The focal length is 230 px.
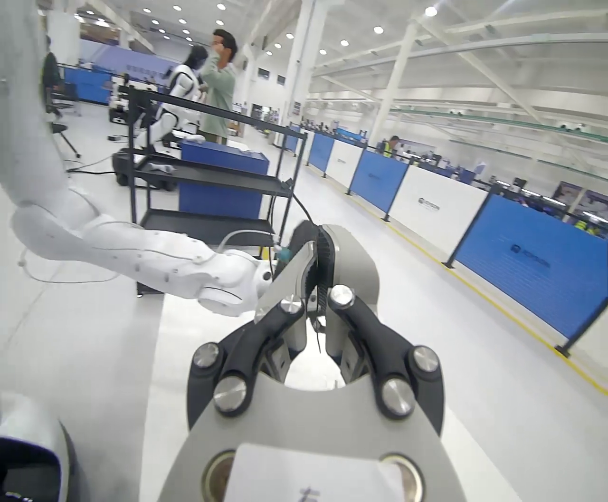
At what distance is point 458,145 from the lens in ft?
16.492

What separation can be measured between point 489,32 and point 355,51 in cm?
300.8

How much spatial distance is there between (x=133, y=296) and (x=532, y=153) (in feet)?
20.568

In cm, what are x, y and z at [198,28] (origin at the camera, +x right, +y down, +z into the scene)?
(-292.8, -559.0, 541.6)

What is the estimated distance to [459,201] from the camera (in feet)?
10.601

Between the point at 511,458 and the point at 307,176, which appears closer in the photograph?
the point at 511,458

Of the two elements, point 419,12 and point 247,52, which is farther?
point 247,52

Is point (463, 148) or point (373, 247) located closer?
point (373, 247)

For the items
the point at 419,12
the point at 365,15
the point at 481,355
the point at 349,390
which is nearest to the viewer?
the point at 349,390

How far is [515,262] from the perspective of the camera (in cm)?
254.5

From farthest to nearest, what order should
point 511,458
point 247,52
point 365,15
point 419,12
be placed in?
1. point 247,52
2. point 365,15
3. point 419,12
4. point 511,458

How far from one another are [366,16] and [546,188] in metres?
4.928

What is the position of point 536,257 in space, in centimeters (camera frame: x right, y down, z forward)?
(243.2, 15.2, 236.6)

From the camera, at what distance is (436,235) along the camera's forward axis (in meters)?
3.537

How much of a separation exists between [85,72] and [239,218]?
6.873m

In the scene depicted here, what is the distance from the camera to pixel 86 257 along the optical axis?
1.149 feet

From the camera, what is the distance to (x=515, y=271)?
2541mm

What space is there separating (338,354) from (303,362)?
1.589 ft

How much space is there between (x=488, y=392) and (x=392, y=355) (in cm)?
212.7

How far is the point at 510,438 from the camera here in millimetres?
1235

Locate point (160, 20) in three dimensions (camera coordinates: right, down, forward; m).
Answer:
(-3.817, -5.645, 5.113)

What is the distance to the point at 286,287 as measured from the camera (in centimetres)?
9.7

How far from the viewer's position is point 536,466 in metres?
1.095
